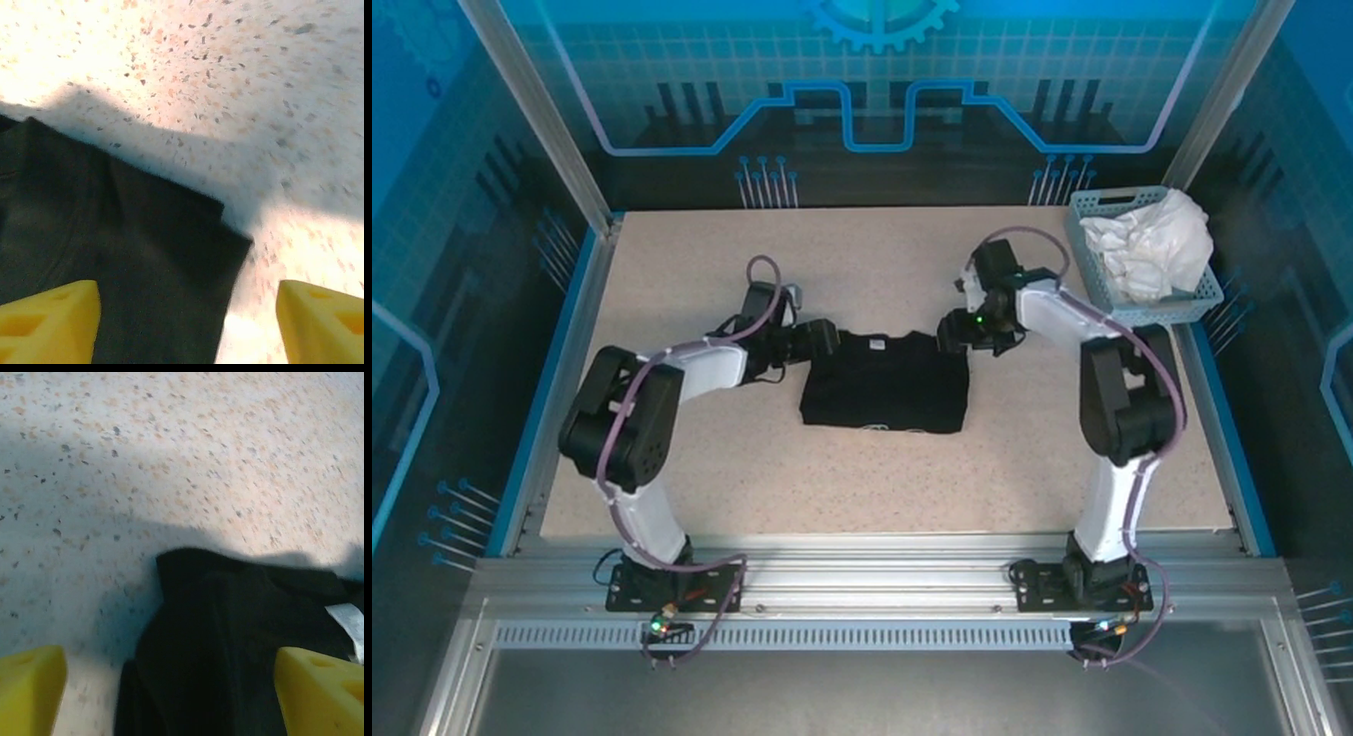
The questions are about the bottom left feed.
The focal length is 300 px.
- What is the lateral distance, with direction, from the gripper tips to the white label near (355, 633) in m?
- 0.089m to the right
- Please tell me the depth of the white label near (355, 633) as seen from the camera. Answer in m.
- About 0.141m
